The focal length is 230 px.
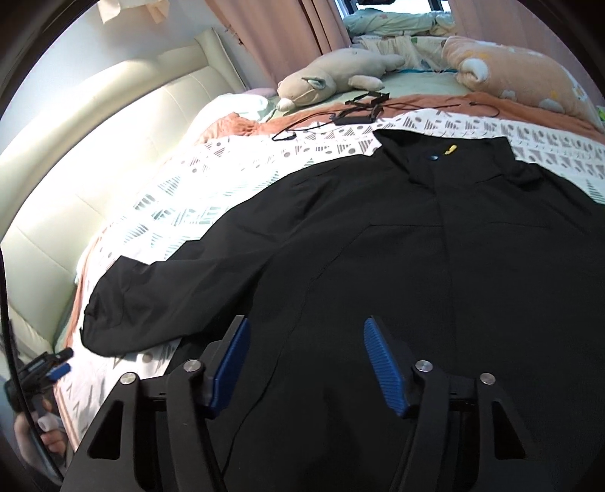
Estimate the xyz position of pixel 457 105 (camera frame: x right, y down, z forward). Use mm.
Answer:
(396, -406, 409)

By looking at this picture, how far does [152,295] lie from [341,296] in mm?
270

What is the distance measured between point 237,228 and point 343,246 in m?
0.160

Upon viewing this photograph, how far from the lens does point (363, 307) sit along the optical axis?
187 mm

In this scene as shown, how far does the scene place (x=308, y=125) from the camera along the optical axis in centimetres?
53.5

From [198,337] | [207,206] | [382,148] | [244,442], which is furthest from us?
[207,206]

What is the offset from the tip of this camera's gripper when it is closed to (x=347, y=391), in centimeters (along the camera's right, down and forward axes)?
(2.9, 5.8, 1.9)

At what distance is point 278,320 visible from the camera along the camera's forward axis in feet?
0.672

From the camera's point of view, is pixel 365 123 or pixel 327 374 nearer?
pixel 327 374

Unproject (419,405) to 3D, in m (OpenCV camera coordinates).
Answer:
(0.035, 0.045, 0.056)

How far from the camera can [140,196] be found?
17.81 inches

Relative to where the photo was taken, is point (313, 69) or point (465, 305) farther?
point (313, 69)

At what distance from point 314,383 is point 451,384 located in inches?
4.56

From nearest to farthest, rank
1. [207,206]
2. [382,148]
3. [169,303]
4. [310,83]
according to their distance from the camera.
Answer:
[169,303], [382,148], [207,206], [310,83]

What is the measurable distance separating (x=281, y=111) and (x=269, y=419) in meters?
0.900

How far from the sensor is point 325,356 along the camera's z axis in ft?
0.559

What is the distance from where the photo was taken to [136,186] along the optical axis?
65.5cm

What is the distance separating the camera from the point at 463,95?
44.6cm

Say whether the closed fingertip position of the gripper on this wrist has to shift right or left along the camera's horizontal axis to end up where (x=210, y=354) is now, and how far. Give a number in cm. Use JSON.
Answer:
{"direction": "left", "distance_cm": 4.0}

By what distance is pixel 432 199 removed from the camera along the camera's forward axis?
0.237 m

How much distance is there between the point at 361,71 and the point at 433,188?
78.1 centimetres

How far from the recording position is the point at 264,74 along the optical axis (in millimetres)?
1023

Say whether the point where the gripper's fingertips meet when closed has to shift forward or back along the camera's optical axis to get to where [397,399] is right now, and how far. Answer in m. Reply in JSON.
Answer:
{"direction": "back", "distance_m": 0.064}

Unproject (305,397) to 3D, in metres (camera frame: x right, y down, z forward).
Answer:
(-0.001, 0.102, 0.153)

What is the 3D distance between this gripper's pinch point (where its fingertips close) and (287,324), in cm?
7.5

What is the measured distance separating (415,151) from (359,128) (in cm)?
18.8

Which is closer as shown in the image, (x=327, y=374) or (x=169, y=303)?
(x=327, y=374)
